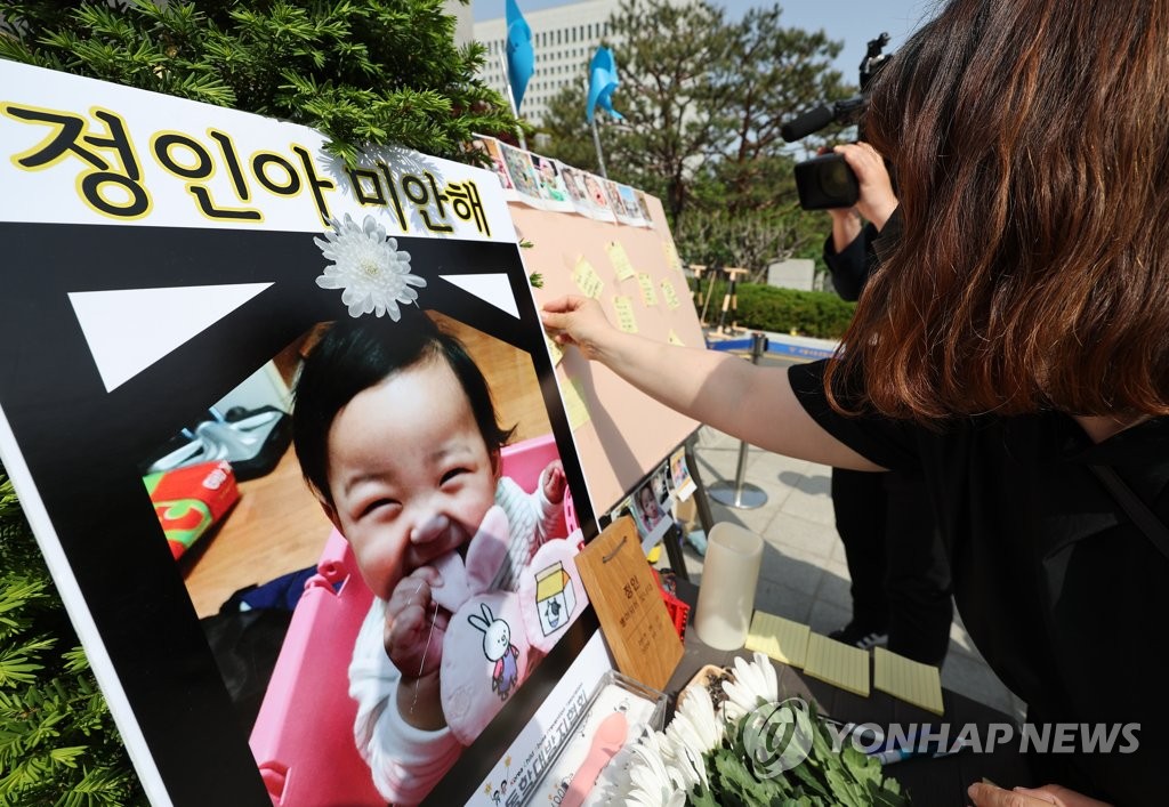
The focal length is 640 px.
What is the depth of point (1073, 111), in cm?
41.3
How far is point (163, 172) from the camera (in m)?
0.374
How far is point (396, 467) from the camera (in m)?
0.458
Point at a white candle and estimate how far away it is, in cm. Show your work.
Location: (728, 586)
Opposite edges: (719, 650), (736, 524)
Span in pixels = sqrt((736 - 719)^2 + (650 - 524)^2) = 127 px
Real span: about 14.4 cm
Distance from the camera = focal length * real span / span in pixels = 640 * 14.4 / 127 = 72.6 cm
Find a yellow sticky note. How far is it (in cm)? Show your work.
Location: (909, 679)
Opposite edges: (873, 659), (941, 700)
Span in pixels = sqrt((941 - 873)^2 + (700 - 659)^2) = 79 px
Real span: about 8.6 cm
Distance from the camera = focal length * real span / span in pixels = 640 * 8.6 / 79 = 69.7 cm
